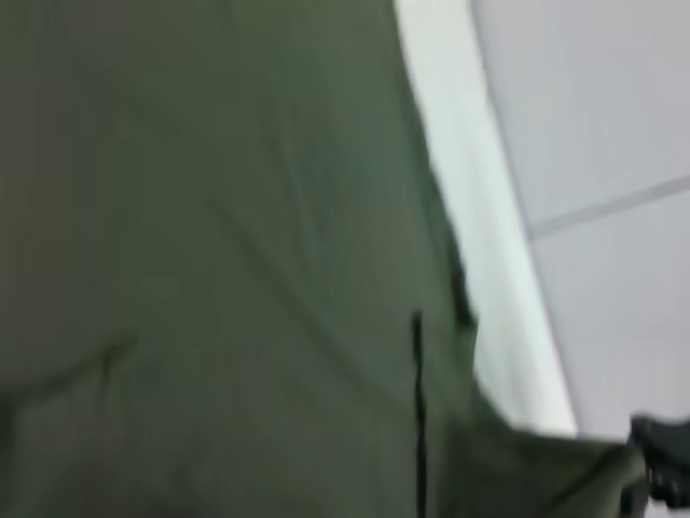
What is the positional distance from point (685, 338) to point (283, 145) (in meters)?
0.66

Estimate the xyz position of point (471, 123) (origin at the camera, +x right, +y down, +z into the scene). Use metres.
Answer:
(0.166, -0.173, 0.817)

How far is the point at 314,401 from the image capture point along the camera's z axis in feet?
1.17

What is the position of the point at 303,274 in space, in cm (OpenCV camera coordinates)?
(-2.0, 0.7, 38.2)

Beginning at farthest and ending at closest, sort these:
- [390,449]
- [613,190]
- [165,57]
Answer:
1. [613,190]
2. [390,449]
3. [165,57]

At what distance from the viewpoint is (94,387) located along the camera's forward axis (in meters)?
0.24

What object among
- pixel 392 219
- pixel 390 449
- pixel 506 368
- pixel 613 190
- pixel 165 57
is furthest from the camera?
pixel 613 190

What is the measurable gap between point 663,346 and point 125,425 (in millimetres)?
777

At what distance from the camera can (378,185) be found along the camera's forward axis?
514mm

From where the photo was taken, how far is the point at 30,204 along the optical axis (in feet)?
0.78

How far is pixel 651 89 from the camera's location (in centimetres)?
84.4

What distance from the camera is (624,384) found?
0.87 meters

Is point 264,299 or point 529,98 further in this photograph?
point 529,98

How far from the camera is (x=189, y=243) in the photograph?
305mm

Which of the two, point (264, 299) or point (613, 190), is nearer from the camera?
point (264, 299)

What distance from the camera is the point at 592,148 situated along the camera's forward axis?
0.88 metres

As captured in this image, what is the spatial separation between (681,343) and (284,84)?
0.66 metres

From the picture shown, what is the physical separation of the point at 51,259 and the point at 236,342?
0.10 meters

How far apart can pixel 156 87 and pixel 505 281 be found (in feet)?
1.76

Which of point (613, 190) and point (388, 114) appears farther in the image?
point (613, 190)

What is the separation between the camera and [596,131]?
879 millimetres

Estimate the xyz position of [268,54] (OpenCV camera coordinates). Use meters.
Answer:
(-0.044, -0.133, 0.420)
